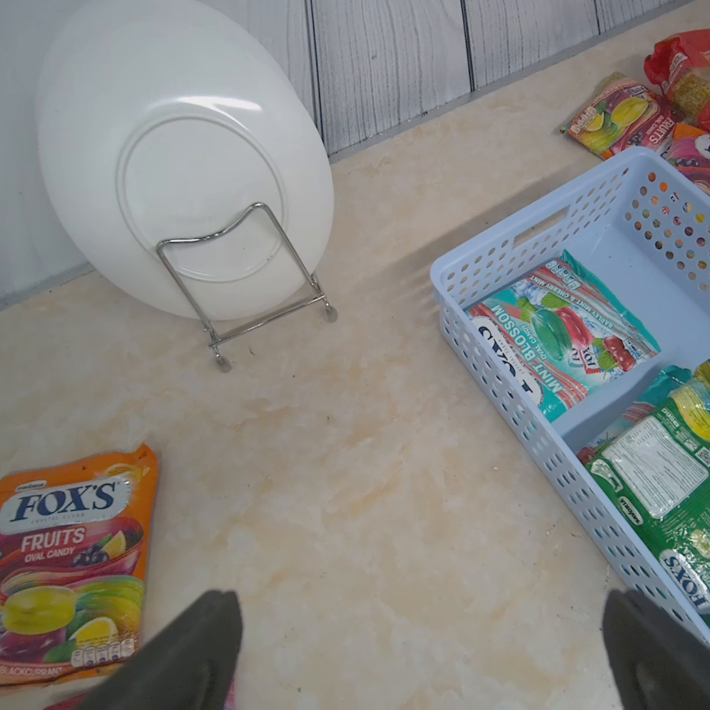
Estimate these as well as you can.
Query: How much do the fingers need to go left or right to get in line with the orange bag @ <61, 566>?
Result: 0.262 m to the left
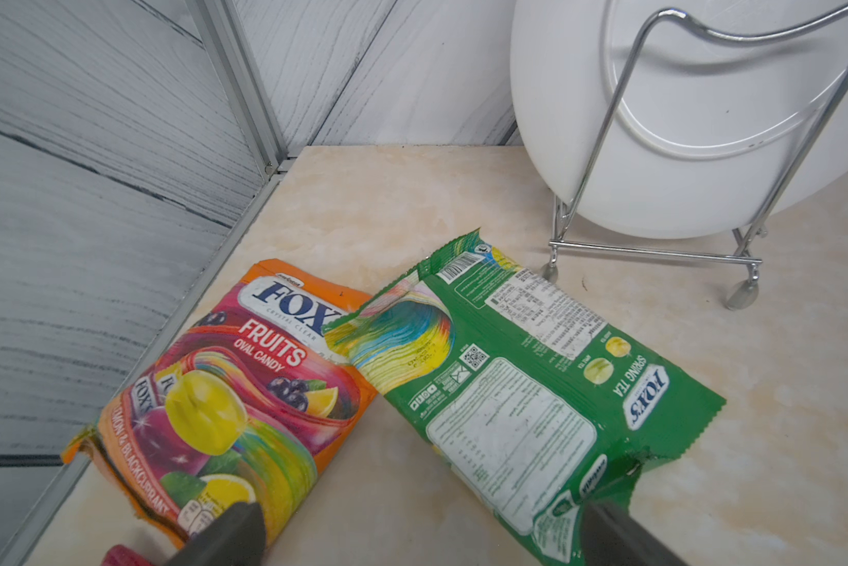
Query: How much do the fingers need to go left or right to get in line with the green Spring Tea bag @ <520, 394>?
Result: 0.055 m to the right
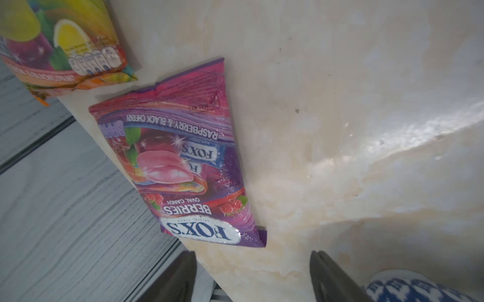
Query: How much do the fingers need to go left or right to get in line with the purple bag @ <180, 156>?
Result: 0.050 m to the left
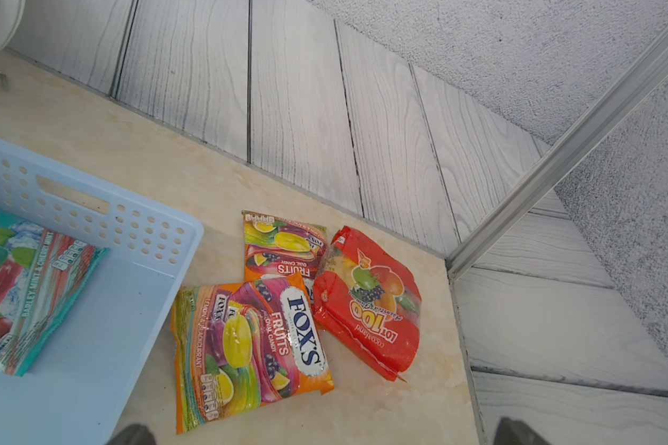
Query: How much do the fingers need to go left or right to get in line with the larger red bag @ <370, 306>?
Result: 0.048 m to the right
